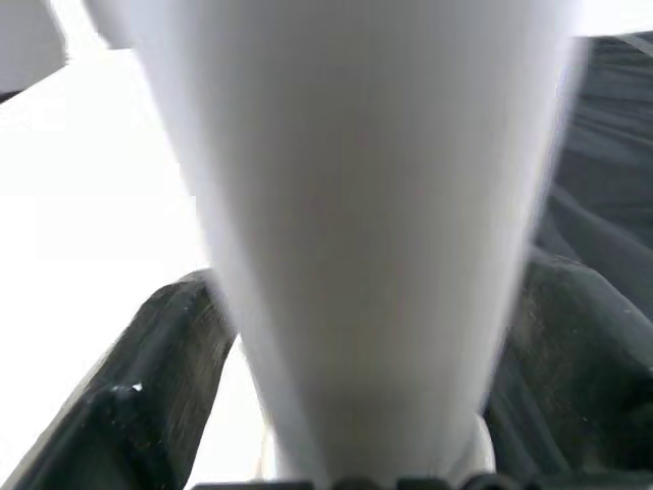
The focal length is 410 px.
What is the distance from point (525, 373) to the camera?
0.071 metres

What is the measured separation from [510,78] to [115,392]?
0.063m

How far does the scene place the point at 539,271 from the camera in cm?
7.2

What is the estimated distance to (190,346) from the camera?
0.215 feet

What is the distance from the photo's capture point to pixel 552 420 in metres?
0.066

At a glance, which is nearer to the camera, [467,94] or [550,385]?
[467,94]

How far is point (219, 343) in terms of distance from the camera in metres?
0.073

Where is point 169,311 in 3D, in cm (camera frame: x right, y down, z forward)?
(-2.5, 1.2, 6.6)

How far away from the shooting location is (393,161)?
47mm

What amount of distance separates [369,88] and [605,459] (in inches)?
2.34

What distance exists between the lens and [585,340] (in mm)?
61

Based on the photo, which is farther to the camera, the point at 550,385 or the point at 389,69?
the point at 550,385

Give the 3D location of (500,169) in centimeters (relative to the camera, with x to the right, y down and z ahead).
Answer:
(2.2, -0.9, 5.3)

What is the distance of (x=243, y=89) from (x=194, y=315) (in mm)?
38

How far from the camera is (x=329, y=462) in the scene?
6.7 centimetres

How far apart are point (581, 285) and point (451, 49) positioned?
0.147ft

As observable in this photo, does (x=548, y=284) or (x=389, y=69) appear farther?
(x=548, y=284)

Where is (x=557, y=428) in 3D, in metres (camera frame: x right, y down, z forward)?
(0.036, 0.030, 0.065)

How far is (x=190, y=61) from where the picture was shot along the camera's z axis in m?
0.057
